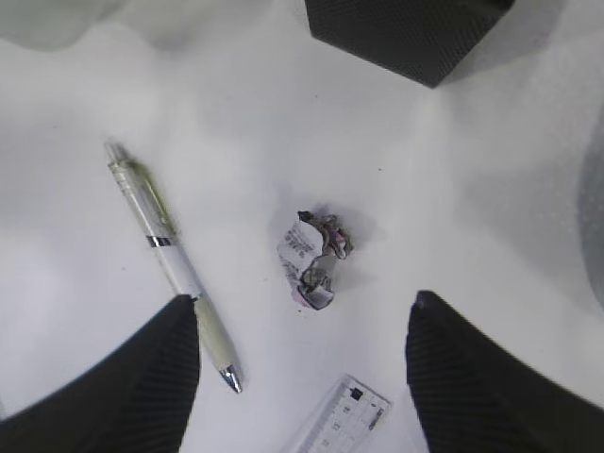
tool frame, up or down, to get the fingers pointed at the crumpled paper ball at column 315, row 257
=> down
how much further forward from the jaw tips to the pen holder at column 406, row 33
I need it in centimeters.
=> 9.3 cm
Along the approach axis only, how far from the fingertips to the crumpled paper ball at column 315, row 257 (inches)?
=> 3.6 in
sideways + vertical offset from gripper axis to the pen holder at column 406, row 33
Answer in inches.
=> right by 1.7 in, up by 2.4 in
